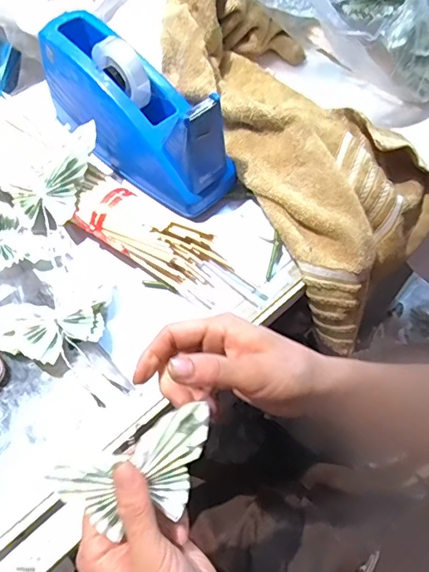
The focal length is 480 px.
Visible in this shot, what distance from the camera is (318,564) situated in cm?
47.4

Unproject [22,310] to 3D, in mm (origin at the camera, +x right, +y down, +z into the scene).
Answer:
(-159, 20, 397)

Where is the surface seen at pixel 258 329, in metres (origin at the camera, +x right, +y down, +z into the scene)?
(0.031, 0.030, 0.331)

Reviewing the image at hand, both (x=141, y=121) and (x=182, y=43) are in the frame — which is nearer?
(x=141, y=121)

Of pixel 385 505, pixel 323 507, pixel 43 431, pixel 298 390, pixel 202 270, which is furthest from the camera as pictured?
pixel 385 505

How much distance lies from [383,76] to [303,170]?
0.133 metres

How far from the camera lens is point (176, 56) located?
0.491 meters

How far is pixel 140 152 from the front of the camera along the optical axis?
1.503ft

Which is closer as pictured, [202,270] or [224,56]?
[202,270]

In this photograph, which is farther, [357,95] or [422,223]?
[357,95]

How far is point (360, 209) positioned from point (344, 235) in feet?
0.098

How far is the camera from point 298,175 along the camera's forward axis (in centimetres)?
44.8

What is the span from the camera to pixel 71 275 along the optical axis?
427 millimetres

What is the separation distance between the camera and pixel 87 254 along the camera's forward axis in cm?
44.5

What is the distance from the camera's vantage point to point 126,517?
0.889 ft

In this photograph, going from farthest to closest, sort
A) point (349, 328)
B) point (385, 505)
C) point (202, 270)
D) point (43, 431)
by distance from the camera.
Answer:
point (385, 505) > point (349, 328) > point (202, 270) > point (43, 431)

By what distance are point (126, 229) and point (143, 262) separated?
0.032 metres

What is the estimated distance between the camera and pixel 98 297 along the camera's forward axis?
0.401 metres

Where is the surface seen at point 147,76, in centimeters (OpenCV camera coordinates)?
(-6.0, -18.8, 43.3)

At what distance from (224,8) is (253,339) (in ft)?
1.260

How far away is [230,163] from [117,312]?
17.9 cm

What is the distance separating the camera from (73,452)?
14.09 inches

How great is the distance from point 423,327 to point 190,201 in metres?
0.556
